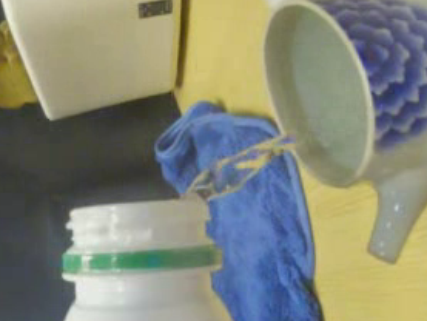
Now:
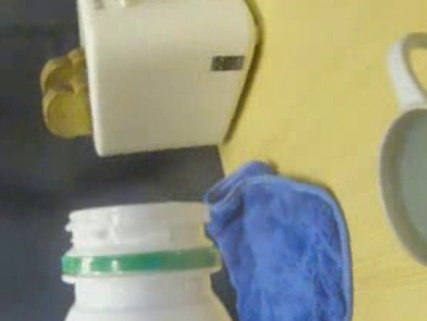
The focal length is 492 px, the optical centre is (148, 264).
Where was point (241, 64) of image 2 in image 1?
[170, 6]
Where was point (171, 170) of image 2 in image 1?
[133, 127]
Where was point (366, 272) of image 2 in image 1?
[317, 202]
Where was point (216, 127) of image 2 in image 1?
[160, 74]
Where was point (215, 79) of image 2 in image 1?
[146, 26]
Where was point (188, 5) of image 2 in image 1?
out of view
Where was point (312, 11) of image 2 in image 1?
out of view
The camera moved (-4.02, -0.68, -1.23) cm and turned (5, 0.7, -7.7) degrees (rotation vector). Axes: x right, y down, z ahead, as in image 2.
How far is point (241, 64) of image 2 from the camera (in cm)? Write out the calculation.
In image 1: (170, 6)
Lens distortion: too large to triangulate
Depth by eye ≈ 40.5 cm
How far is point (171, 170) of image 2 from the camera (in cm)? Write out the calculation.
In image 1: (133, 127)
Lens distortion: too large to triangulate
Depth by eye ≈ 59.1 cm
